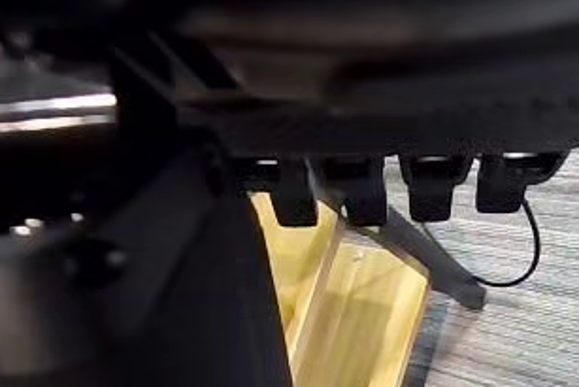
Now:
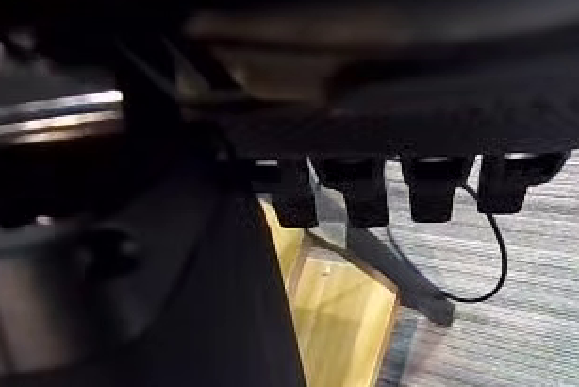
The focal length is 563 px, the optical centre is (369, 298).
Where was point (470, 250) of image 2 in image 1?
[503, 235]
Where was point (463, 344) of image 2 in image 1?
[494, 329]
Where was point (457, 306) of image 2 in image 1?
[489, 291]
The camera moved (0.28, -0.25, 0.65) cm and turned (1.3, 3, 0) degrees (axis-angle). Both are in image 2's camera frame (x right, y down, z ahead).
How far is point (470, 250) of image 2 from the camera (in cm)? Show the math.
Same point in image 1: (503, 235)
Lens distortion: small
Corrected for the turn = (503, 235) rotated by (-1.3, -3, 0) degrees = (472, 249)
Parallax in x = 472 - 470 = 2 px, too small to triangulate
Depth: about 64.0 cm
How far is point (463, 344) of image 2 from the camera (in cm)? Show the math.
Same point in image 1: (494, 329)
Lens distortion: small
Corrected for the turn = (494, 329) rotated by (-1.3, -3, 0) degrees = (464, 341)
Parallax in y = 341 - 344 = -3 px, too small to triangulate
Depth: about 61.2 cm
